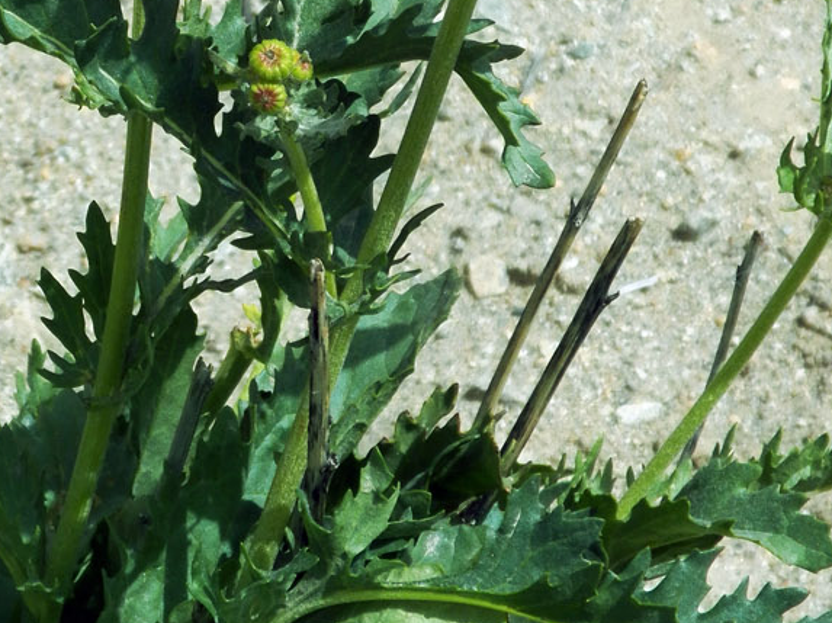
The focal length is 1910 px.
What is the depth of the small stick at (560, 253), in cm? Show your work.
Edge pixels: (640, 81), (473, 431)
True span ≈ 39.2 cm
Span in the image = sqrt((640 - 473)^2 + (431 - 81)^2) = 388 px
Distance from the camera = focal length * true span / span in the image = 1910 * 39.2 / 388 = 193.0 cm
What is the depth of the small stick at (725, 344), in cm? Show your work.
Edge pixels: (757, 230), (686, 460)
True span ≈ 24.6 cm
Span in the image = sqrt((757 - 686)^2 + (460 - 230)^2) = 241 px
Distance from the camera = focal length * true span / span in the image = 1910 * 24.6 / 241 = 195.0 cm
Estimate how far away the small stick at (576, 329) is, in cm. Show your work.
Edge pixels: (639, 220), (508, 466)
True span ≈ 27.1 cm
Span in the image = sqrt((639 - 508)^2 + (466 - 220)^2) = 279 px
Distance from the camera = focal length * true span / span in the image = 1910 * 27.1 / 279 = 185.5 cm
